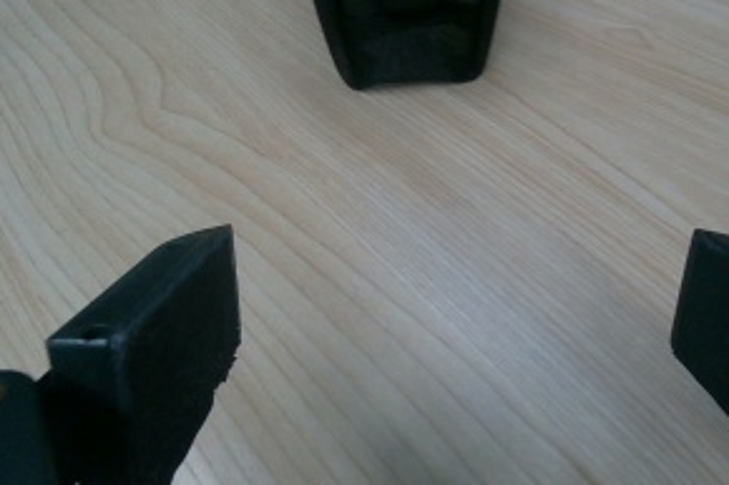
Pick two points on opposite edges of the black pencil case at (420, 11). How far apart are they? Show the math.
Real size ≈ 6.5 cm
Edge pixels: (317, 11), (496, 11)
Size in pixels = 496 - 317 = 179 px
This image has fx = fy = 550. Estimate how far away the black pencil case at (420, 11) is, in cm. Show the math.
Distance = focal length · real size / size in pixels = 550 · 6.5 / 179 = 20.0 cm
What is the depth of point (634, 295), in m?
0.154
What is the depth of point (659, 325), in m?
0.148
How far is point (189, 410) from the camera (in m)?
0.077
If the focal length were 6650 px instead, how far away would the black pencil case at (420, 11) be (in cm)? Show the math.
Distance = focal length · real size / size in pixels = 6650 · 6.5 / 179 = 241.5 cm
